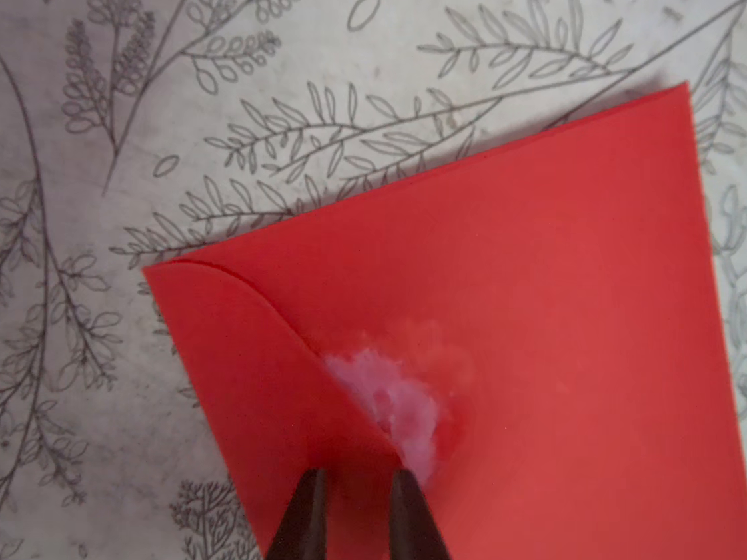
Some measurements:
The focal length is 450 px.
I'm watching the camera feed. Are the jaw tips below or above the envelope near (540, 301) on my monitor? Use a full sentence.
The jaw tips appear below the envelope near (540, 301) in the frame.
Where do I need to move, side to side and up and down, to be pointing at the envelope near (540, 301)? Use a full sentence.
The end effector points straight at the envelope near (540, 301) after shifting 1.3 in right and 1.4 in up.
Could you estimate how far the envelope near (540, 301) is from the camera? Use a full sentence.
Seen from the camera, the envelope near (540, 301) lies at a depth of 3.5 in.
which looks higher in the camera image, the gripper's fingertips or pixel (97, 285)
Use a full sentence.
In the camera image, pixel (97, 285) appears higher than the gripper's fingertips.
